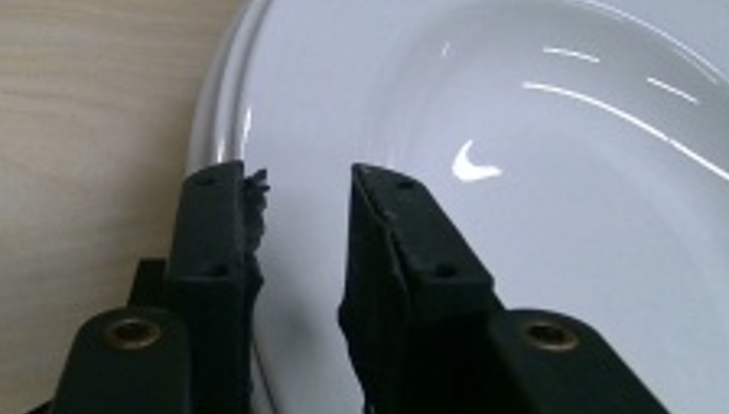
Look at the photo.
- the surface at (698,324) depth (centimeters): 22
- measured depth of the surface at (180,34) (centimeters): 19
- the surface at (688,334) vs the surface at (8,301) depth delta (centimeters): 8
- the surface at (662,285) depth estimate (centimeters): 22
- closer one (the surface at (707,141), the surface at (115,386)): surface at (115,386)
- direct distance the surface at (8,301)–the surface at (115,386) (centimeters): 9
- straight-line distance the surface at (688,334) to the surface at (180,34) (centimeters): 16
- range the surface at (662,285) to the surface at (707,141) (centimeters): 5
